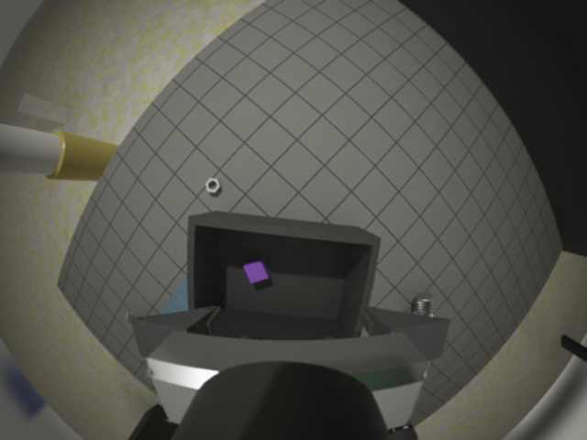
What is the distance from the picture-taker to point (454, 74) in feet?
0.82

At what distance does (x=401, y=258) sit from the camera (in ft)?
0.91

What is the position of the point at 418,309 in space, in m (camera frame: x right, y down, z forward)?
(0.158, 0.113, 0.252)

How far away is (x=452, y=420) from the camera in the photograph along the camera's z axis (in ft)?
3.69

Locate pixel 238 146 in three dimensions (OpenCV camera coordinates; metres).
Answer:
(-0.065, -0.088, 0.265)

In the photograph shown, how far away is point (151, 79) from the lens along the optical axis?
89.8 centimetres

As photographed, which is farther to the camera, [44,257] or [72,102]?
[44,257]

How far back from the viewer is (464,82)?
0.825ft

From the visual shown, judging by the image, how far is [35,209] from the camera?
3.169 ft

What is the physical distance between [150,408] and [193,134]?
1.95 metres

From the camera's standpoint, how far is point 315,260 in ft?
0.89

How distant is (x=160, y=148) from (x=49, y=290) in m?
1.96

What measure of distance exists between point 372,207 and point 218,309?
0.21 m

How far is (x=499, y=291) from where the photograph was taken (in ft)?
0.93

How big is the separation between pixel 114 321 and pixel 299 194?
374 millimetres

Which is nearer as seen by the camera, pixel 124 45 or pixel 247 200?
pixel 247 200

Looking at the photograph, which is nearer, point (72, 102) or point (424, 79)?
point (424, 79)
